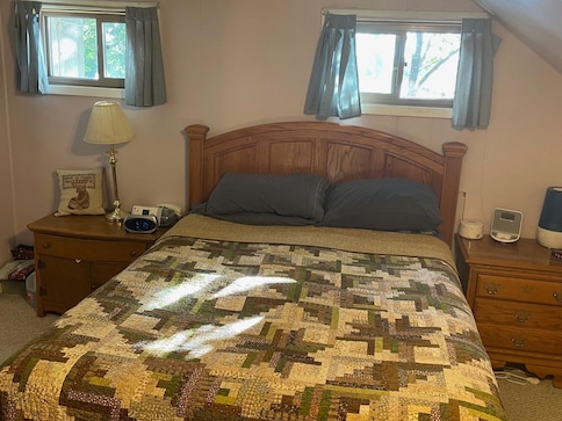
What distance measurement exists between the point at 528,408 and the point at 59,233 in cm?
271

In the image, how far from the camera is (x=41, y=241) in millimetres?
3631

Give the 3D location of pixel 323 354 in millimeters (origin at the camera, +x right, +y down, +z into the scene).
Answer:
(142, 482, 2045)

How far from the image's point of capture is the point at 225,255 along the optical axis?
116 inches

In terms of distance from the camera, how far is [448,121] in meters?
3.53

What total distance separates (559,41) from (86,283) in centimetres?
286

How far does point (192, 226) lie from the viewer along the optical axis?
10.9 ft

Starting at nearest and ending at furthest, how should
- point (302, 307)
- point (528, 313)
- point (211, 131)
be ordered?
1. point (302, 307)
2. point (528, 313)
3. point (211, 131)

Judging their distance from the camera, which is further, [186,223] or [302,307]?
[186,223]

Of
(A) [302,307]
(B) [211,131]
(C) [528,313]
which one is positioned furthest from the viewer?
(B) [211,131]

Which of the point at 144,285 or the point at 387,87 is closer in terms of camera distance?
the point at 144,285

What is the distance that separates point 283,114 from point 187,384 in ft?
7.15

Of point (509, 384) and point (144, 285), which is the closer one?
point (144, 285)

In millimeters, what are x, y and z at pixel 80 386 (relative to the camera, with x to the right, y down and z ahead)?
(-611, 538, 1866)

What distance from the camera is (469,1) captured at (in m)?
3.37

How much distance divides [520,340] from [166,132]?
94.5 inches

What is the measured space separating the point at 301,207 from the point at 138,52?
1.37 meters

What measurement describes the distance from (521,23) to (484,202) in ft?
3.47

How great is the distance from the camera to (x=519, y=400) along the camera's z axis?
3.06 metres

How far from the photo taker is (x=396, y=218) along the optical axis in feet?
10.8

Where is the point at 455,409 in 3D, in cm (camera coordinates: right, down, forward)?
(50, 57, 176)

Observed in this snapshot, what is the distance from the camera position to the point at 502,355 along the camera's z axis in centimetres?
324

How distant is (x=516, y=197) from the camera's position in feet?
11.7
